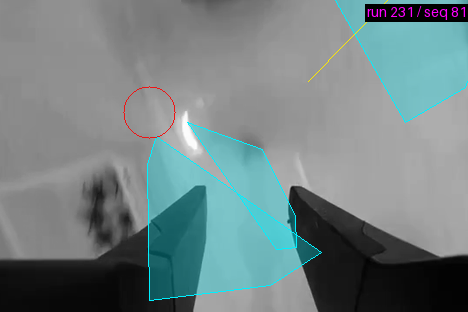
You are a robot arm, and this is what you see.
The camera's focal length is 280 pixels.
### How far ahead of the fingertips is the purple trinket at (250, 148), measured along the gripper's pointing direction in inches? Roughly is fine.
6 in

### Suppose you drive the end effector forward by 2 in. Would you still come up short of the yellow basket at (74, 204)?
yes

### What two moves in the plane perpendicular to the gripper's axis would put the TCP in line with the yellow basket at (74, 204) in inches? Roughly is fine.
left by 6 in and down by 3 in

